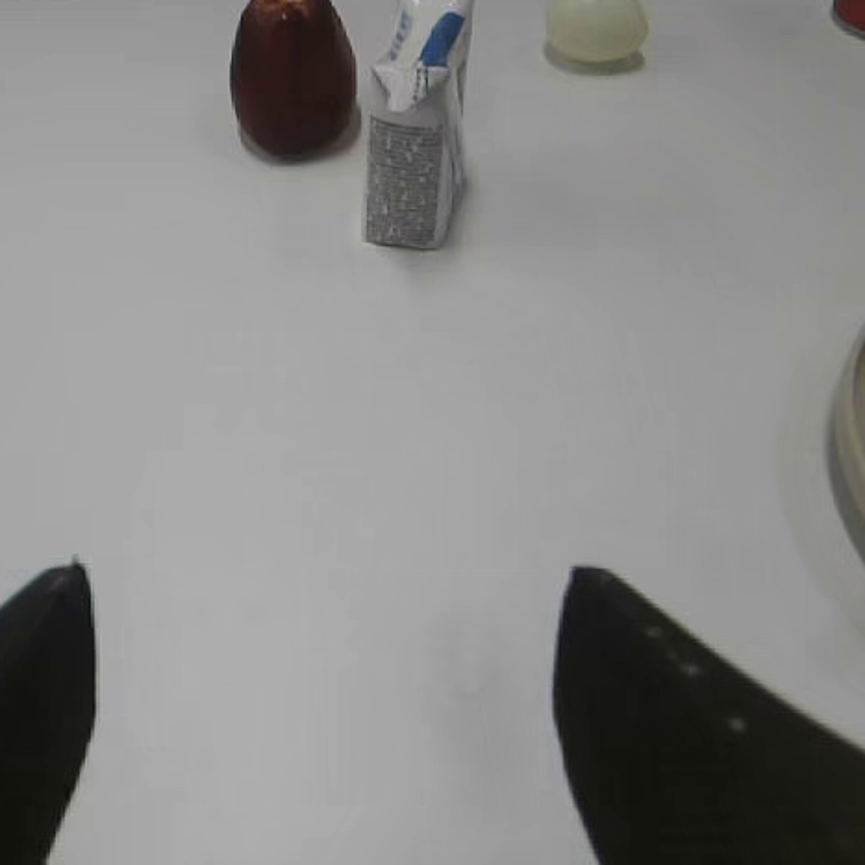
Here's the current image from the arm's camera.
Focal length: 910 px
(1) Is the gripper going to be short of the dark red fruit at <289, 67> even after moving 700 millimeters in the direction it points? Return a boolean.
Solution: False
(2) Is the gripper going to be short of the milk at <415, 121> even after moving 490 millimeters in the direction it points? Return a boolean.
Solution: False
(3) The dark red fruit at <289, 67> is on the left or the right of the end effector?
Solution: Left
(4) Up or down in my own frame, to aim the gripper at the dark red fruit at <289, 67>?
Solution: Up
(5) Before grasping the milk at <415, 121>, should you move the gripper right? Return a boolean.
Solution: True
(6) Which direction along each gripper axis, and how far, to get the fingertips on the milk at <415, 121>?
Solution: 43 millimeters to the right, 46 millimeters up, 309 millimeters forward
